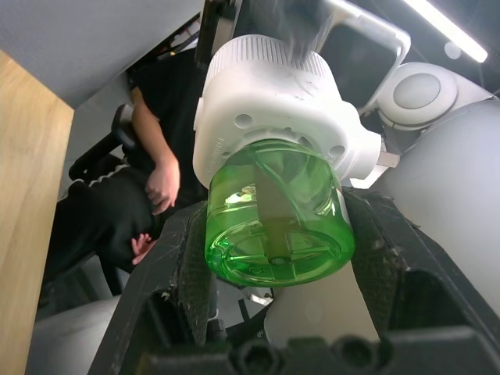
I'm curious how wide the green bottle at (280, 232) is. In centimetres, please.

3.8

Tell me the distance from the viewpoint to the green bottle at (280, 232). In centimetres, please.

7.8

